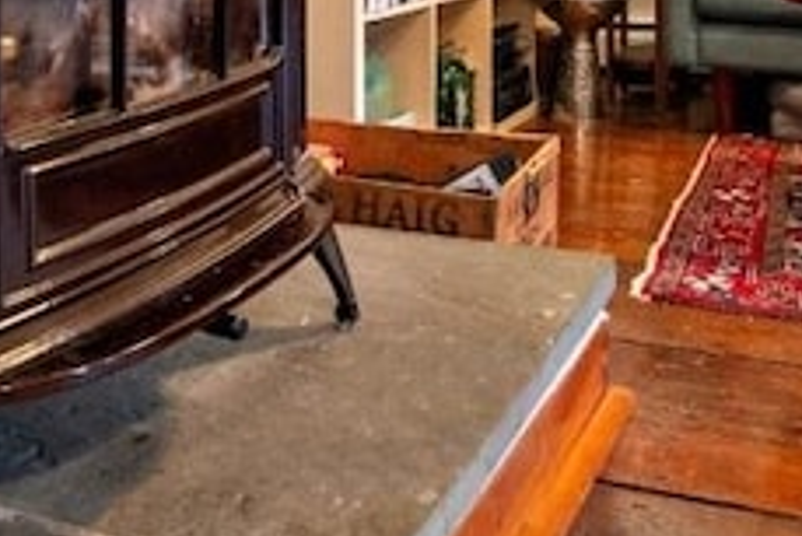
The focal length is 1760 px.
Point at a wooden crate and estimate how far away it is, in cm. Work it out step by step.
Location: (425, 169)
Edges: (306, 141), (558, 197)
Size in pixels = √((558 - 306)² + (197 - 141)²) = 258 px
Actual size ≈ 34.6 cm
Distance = focal length · actual size / size in pixels = 1760 · 34.6 / 258 = 236.0 cm
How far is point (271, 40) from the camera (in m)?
1.644
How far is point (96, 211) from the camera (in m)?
1.383
